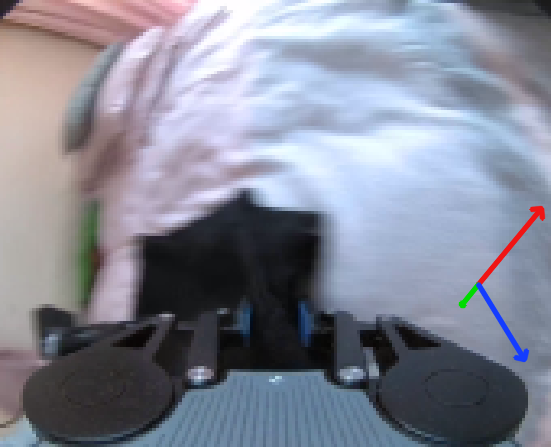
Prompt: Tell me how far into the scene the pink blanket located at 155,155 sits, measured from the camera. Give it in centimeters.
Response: 47.5

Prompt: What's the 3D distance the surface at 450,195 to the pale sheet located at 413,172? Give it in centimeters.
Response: 2.9

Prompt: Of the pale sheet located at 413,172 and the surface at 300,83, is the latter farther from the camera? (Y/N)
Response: Y

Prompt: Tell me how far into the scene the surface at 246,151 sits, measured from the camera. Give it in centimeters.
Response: 27.1

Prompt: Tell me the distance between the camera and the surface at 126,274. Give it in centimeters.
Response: 49.9

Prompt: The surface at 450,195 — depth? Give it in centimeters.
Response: 12.7

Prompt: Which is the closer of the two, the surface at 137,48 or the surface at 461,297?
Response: surface at 461,297

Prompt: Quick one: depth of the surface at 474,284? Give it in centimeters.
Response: 11.2

